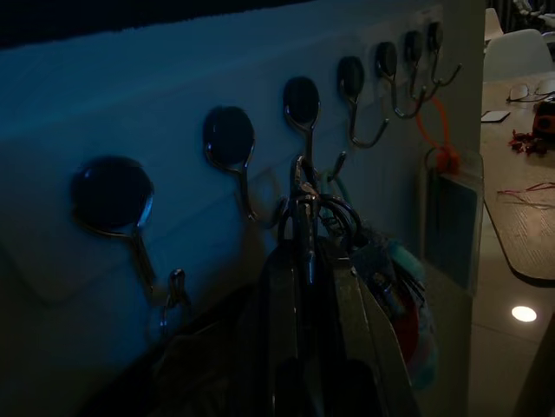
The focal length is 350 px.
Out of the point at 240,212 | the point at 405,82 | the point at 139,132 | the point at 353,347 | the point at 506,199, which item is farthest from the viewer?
the point at 506,199

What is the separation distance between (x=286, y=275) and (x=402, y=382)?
0.035 meters

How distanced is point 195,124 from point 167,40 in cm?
2.5

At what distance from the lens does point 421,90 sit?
0.789ft

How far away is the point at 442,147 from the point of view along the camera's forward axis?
0.251m

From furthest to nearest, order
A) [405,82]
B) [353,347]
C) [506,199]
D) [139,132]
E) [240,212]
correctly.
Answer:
[506,199] → [405,82] → [240,212] → [139,132] → [353,347]

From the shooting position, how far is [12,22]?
74mm

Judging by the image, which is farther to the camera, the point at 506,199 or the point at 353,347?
the point at 506,199

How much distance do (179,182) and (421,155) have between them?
22.0cm

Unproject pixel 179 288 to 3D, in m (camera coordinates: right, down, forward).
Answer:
(-0.032, 0.025, 0.112)

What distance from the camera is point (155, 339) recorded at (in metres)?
0.109

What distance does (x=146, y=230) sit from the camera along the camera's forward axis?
0.331 ft

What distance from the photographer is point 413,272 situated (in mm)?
145

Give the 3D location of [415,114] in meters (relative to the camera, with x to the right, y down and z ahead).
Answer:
(0.095, -0.068, 0.239)

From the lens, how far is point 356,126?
18.5 centimetres

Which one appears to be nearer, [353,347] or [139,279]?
[353,347]

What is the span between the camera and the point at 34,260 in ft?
0.270

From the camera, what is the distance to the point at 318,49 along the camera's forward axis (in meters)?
0.149

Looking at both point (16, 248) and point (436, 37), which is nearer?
point (16, 248)

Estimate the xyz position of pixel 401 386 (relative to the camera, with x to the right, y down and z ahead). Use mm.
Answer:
(23, 32, 63)

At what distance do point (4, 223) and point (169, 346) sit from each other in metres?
0.058

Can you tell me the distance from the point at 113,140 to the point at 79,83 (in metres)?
0.015

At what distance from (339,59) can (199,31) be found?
0.258 feet
